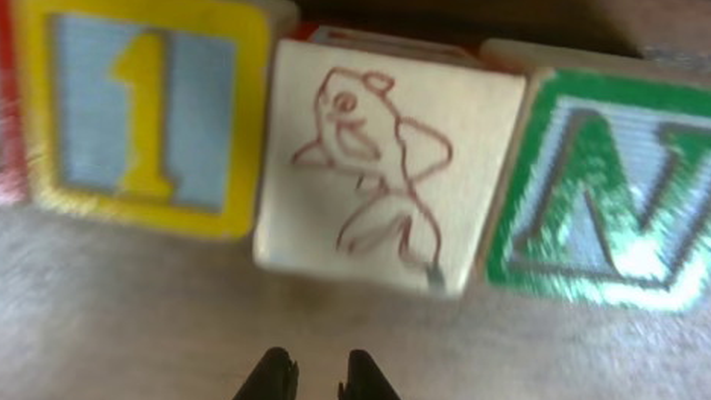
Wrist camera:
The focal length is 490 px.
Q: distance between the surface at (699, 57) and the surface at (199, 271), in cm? 10.7
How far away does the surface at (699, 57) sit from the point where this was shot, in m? 0.093
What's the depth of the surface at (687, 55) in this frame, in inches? 3.6
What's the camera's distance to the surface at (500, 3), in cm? 8.9
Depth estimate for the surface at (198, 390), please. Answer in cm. 12.4
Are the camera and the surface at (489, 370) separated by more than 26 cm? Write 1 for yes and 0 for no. 0
